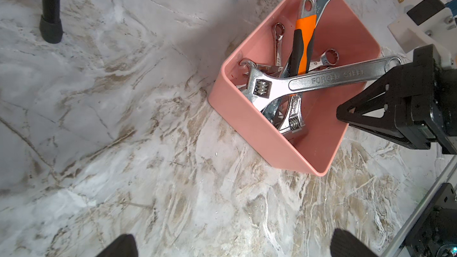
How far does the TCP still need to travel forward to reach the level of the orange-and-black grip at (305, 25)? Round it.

23 cm

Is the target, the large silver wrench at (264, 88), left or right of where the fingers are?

Right

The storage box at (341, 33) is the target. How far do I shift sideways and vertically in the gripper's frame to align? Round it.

17 cm to the right, 5 cm up

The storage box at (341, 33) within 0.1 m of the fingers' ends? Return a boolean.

False

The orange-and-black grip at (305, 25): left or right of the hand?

Right

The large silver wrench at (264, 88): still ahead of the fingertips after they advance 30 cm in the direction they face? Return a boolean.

False

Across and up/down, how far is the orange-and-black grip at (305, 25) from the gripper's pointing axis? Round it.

9 cm to the right, 7 cm up

